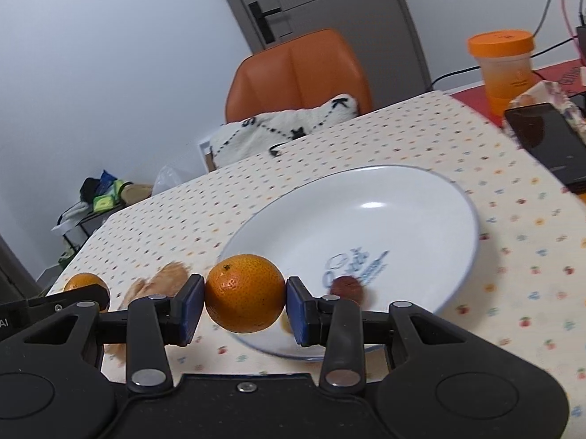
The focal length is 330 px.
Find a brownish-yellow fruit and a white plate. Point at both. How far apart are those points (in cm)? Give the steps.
Brownish-yellow fruit: pixel (245, 291), depth ≈ 12.6 cm
White plate: pixel (401, 229), depth ≈ 24.9 cm
Gap in the image plane ≈ 12.6 cm
Depth gap = 24.9 − 12.6 = 12.3 cm
Distance = √(gap in the image plane² + depth gap²) = √(12.6² + 12.3²) = 17.6 cm
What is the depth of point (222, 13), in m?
1.50
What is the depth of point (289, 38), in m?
1.52
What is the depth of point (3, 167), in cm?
205.0
